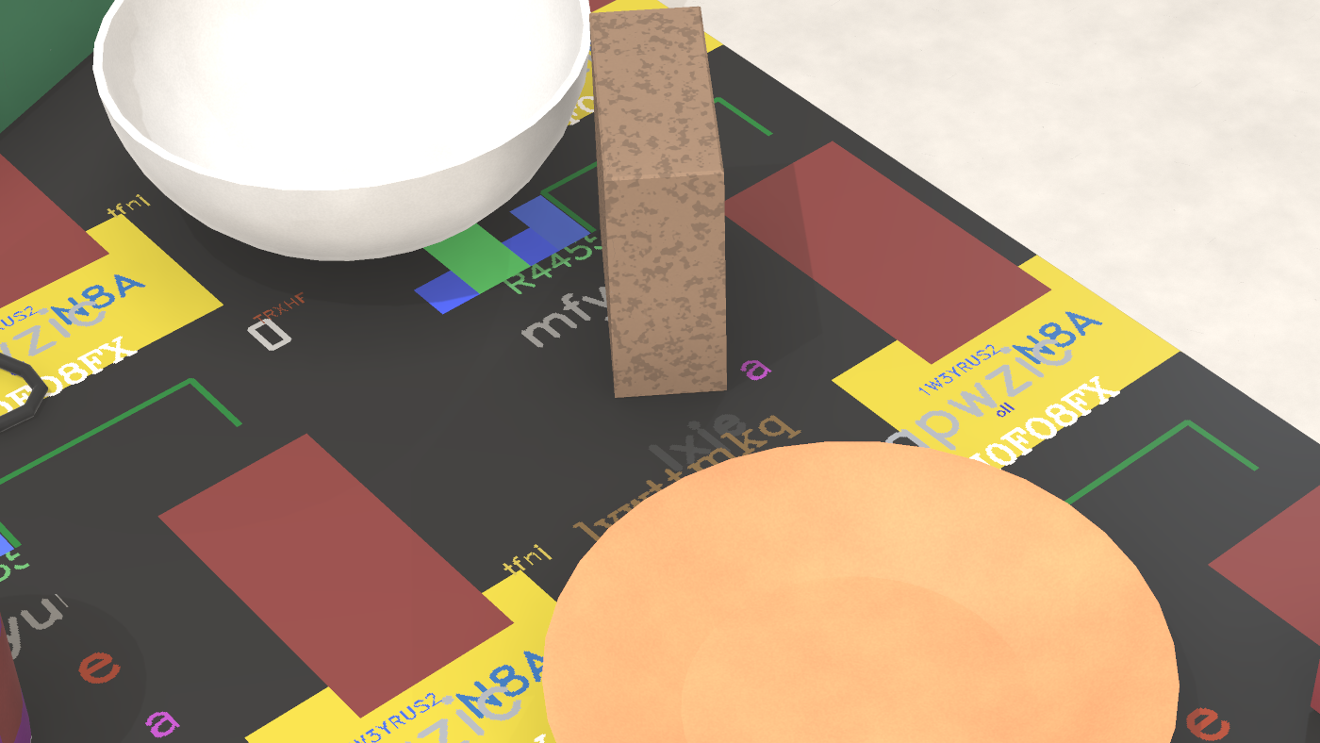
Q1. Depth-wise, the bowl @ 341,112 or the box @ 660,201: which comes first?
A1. The box.

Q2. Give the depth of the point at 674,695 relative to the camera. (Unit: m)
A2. 0.775 m.

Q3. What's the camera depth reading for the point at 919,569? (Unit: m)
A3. 0.806 m.

